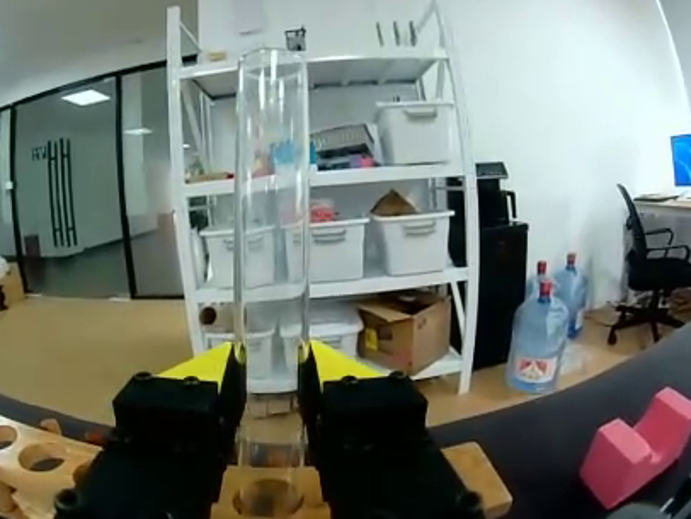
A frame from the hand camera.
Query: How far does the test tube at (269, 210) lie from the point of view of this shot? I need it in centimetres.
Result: Roughly 9.3 centimetres from the viewpoint.
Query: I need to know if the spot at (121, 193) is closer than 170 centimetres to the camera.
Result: No.
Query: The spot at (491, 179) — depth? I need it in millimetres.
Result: That's 1724 millimetres.
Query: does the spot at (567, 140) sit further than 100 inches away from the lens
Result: No.
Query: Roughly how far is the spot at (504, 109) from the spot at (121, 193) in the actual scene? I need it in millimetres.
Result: My estimate is 3233 millimetres.
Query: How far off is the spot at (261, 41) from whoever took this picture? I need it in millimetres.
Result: Looks like 1576 millimetres.
